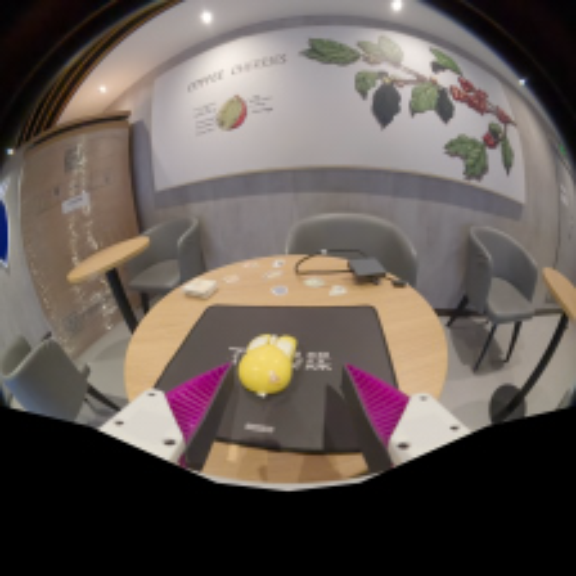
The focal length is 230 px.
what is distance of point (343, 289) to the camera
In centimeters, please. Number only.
44.5
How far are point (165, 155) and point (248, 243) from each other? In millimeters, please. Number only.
1040
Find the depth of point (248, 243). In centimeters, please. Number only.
165.1
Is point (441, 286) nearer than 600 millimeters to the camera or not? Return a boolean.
false
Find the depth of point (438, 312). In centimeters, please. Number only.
151.7
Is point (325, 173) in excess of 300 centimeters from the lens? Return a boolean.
false
